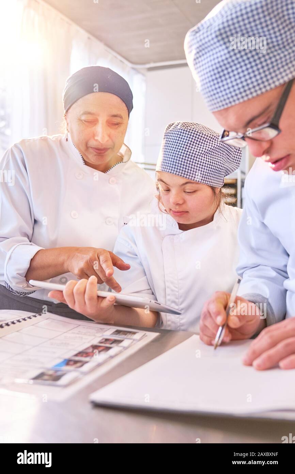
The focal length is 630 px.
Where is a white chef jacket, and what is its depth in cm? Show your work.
Pixel: (179, 263)
Edges: (116, 278), (238, 249)
Size in pixels = sqrt((238 - 116)^2 + (278 - 249)^2) = 125 px
Actual size: about 30.2 cm
Depth = focal length * actual size / size in pixels = 630 * 30.2 / 125 = 152.2 cm
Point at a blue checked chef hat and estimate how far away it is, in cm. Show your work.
Pixel: (196, 154)
Edges: (162, 142), (238, 167)
Size in pixels = sqrt((238 - 162)^2 + (167 - 142)^2) = 80 px
Actual size: about 19.6 cm
Depth = focal length * actual size / size in pixels = 630 * 19.6 / 80 = 154.3 cm
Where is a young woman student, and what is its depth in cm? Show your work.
Pixel: (175, 237)
Edges: (132, 323), (220, 143)
Size in pixels = sqrt((220 - 132)^2 + (323 - 143)^2) = 200 px
Actual size: about 48.7 cm
Depth = focal length * actual size / size in pixels = 630 * 48.7 / 200 = 153.4 cm
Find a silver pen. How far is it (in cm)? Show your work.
Pixel: (228, 309)
Edges: (214, 349), (238, 276)
Size in pixels = sqrt((238 - 214)^2 + (349 - 276)^2) = 77 px
Actual size: about 13.4 cm
Depth = focal length * actual size / size in pixels = 630 * 13.4 / 77 = 109.6 cm
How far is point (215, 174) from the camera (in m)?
1.559
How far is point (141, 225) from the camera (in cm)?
158.7
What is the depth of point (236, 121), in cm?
103.3
